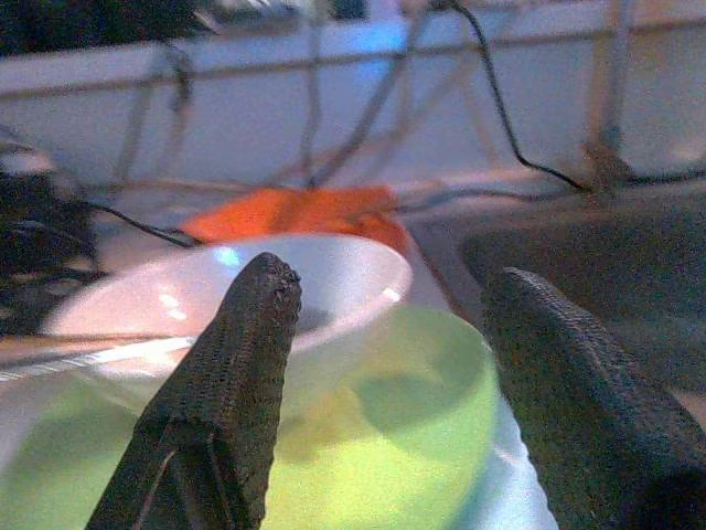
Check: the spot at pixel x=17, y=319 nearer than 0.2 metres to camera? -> no
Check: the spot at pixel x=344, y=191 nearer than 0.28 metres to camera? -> no
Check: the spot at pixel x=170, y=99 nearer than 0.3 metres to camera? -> no
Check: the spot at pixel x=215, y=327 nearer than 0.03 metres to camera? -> no
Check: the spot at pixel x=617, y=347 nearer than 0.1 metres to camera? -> yes
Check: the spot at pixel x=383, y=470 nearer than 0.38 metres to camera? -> yes
